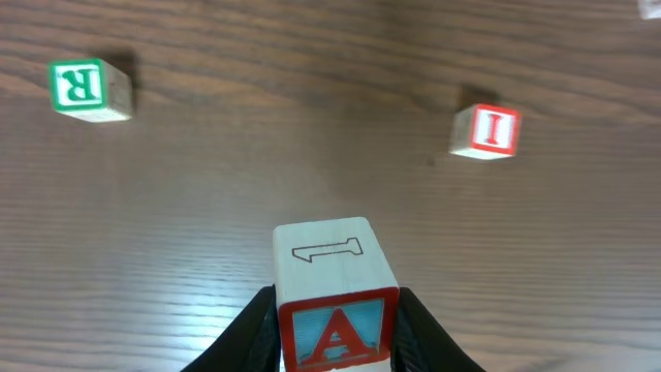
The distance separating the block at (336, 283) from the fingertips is 1.8 cm.
